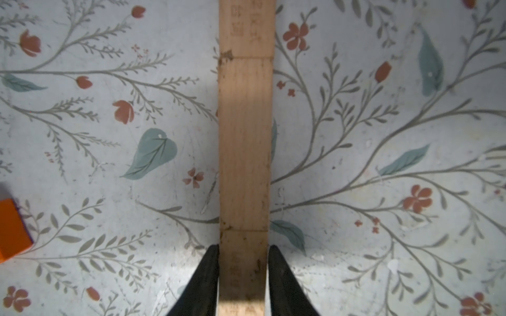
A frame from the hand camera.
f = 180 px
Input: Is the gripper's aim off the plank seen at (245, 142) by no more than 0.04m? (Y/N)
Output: N.
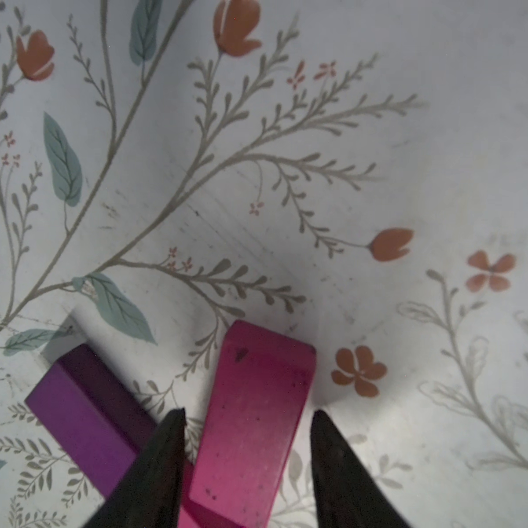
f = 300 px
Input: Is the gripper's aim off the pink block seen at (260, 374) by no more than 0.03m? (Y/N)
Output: Y.
